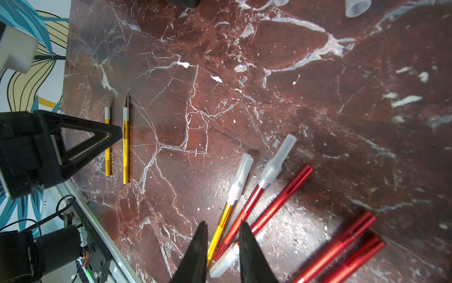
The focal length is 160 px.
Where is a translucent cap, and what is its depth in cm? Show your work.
Pixel: (237, 184)
Endpoints: (230, 204), (248, 154)
Size in pixels = √((248 - 230)² + (204 - 154)²) = 53 px
Physical size ≈ 4.9 cm
Depth = focal length × physical size / size in pixels = 160 × 4.9 / 53 = 14.8 cm
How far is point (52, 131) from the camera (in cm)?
14.7
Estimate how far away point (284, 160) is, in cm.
13.5
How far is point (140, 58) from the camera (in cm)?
23.7
